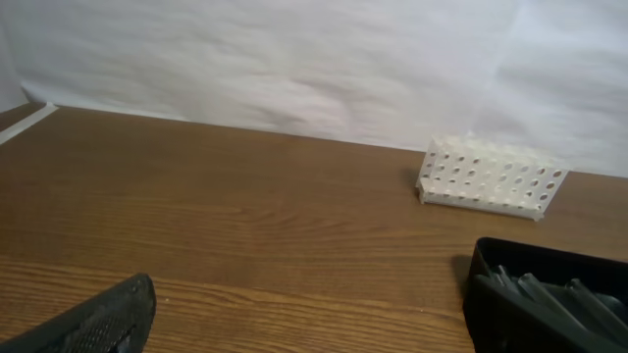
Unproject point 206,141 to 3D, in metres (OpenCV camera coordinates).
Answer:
(-0.184, -0.066, 0.581)

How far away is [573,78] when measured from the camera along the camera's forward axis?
560mm

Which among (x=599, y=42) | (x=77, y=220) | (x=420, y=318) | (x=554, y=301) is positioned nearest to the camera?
(x=420, y=318)

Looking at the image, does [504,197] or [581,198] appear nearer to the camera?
[504,197]

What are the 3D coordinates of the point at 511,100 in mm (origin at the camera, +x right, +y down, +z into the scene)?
(380, -143, 585)

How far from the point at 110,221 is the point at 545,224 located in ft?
1.941

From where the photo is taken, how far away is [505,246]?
0.340m

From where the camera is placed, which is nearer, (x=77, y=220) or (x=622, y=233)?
(x=77, y=220)

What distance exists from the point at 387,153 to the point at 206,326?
45.7cm

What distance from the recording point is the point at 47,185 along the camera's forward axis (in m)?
0.416

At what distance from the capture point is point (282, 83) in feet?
1.973

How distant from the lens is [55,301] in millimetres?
277

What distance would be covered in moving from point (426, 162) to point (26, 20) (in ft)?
2.449

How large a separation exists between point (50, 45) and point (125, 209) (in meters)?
0.437

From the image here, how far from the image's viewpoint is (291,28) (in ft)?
1.819

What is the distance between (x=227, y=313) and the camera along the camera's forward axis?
28.5 cm

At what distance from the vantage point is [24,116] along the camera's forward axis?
23.18 inches
